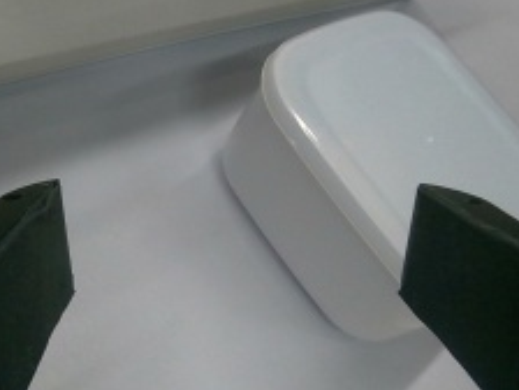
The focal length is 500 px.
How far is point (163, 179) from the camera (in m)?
0.223
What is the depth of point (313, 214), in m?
0.193
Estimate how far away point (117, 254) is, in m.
0.200
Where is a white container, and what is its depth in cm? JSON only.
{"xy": [371, 119], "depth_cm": 19.2}
